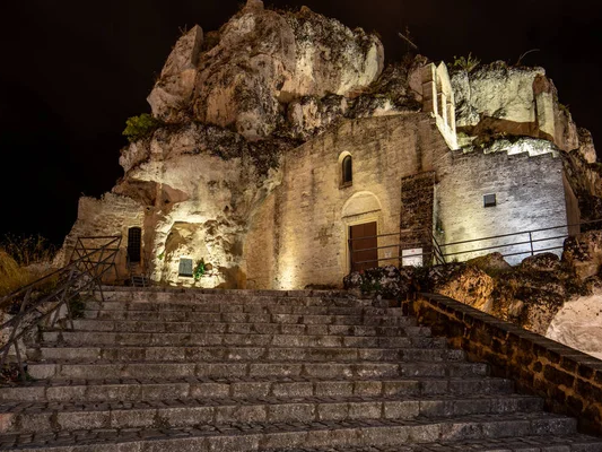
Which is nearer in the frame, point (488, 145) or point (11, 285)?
point (11, 285)

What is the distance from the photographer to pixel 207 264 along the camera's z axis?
18721 millimetres

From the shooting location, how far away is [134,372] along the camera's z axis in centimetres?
549

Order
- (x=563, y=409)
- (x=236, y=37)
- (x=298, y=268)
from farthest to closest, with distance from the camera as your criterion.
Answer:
(x=236, y=37) → (x=298, y=268) → (x=563, y=409)

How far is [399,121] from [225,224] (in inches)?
290

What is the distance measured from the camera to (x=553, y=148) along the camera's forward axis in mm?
18696

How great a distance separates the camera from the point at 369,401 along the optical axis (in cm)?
518

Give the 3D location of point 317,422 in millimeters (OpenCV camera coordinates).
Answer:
(164, 1893, 4857)

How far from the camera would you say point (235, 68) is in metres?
20.9

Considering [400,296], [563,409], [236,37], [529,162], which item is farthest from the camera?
[236,37]

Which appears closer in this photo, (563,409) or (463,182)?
(563,409)

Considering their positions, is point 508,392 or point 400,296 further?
point 400,296

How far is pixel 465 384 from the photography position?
593cm

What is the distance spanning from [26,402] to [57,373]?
64 centimetres

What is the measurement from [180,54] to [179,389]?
2221cm

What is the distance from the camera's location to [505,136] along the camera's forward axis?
811 inches

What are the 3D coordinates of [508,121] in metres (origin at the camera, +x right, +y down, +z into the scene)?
(10.19, -5.12, 24.40)

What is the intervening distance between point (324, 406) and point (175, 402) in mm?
1445

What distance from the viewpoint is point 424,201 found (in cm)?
1542

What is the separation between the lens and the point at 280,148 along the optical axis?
1973 cm

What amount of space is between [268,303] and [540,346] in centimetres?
428

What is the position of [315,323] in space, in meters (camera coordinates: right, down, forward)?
(0.23, 1.50, 7.72)

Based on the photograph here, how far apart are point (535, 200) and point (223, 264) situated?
10918mm
